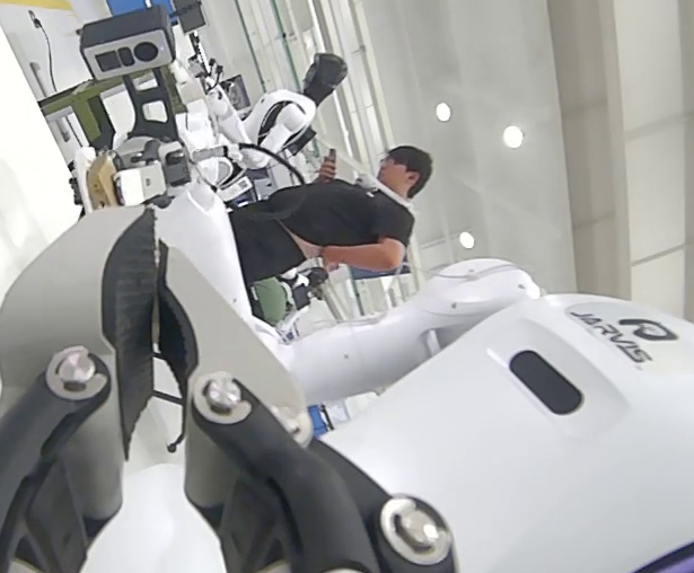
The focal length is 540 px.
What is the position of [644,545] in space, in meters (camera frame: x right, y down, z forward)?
(0.166, 0.148, 0.371)

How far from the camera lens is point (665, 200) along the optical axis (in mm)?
4395

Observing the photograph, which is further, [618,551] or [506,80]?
[506,80]

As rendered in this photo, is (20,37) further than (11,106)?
Yes

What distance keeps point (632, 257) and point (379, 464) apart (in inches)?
183.74

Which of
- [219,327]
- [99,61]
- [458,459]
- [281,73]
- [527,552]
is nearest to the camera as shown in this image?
[219,327]

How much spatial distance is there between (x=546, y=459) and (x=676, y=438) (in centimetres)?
7.2

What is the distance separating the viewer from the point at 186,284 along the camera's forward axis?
11.5 cm

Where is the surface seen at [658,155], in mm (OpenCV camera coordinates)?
(1996, -873, 4197)

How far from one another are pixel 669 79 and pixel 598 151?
2.581 feet

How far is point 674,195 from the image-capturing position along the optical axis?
4380 millimetres

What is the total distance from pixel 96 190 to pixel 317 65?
2.721 metres

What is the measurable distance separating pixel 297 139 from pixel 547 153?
291.2cm

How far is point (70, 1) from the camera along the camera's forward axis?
13.351 ft

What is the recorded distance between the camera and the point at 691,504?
0.372 metres

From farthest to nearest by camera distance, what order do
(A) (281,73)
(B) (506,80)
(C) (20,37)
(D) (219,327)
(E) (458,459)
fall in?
(A) (281,73)
(B) (506,80)
(C) (20,37)
(E) (458,459)
(D) (219,327)

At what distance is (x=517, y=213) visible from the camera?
5.767m

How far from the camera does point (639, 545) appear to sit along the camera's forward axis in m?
0.372

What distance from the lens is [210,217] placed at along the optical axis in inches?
20.24

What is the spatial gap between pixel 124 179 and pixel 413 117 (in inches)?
236.55

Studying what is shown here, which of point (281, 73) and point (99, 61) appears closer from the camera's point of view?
point (99, 61)

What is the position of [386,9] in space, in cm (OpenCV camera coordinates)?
(41.5, -273.7, 553.7)

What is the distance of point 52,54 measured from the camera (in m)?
3.141
